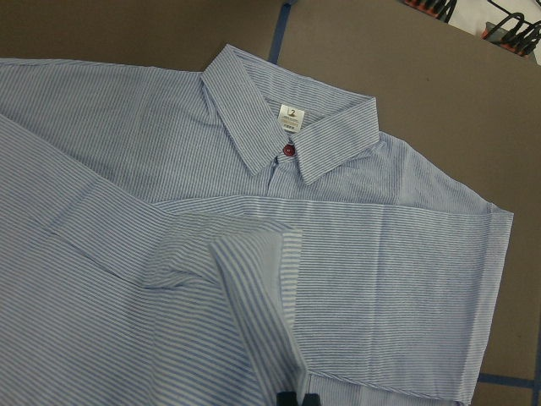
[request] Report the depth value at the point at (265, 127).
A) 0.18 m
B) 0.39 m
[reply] B
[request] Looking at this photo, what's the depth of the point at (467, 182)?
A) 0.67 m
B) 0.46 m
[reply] B
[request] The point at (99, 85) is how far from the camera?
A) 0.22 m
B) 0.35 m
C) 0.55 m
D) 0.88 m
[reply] B
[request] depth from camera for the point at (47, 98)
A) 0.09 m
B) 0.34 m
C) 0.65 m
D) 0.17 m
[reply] B
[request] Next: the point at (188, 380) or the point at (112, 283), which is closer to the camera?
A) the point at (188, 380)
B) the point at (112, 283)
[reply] A
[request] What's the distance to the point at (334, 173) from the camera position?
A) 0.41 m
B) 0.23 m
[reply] A
